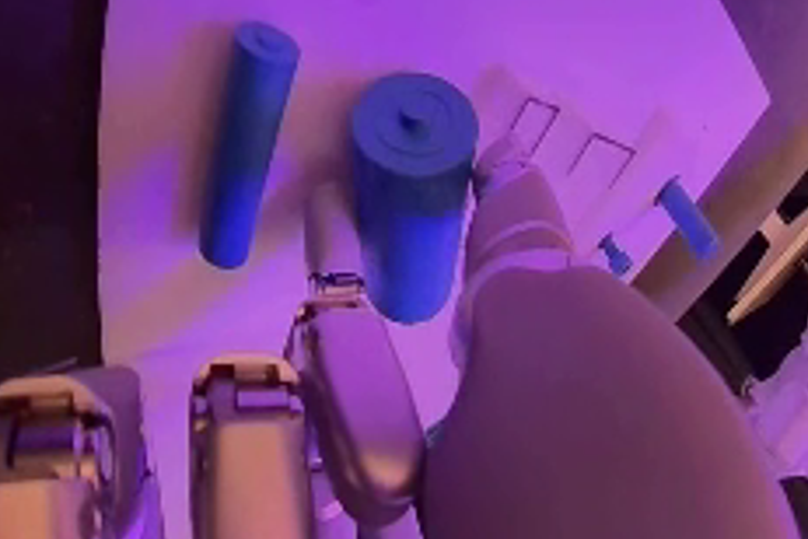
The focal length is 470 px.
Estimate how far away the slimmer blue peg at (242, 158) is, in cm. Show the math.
Physical size: about 5.4 cm
Edges: (219, 268), (271, 24)
Size in the image = sqrt((271 - 219)^2 + (268 - 24)^2) = 249 px
Depth = focal length * physical size / size in the image = 470 * 5.4 / 249 = 10.2 cm
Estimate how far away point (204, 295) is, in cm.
14.1
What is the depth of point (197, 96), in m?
0.10
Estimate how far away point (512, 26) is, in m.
0.13
